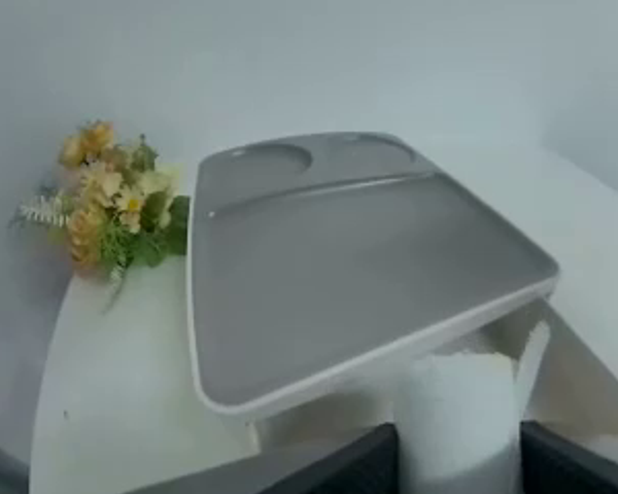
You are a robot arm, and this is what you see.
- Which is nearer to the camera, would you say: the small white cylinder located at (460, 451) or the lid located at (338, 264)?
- the small white cylinder
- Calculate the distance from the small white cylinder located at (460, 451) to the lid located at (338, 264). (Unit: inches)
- 5 inches
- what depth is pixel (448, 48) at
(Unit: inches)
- 16 inches
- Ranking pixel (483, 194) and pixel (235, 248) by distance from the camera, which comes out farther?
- pixel (483, 194)
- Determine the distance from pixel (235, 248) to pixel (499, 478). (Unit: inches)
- 7 inches
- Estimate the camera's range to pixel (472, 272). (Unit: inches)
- 6 inches
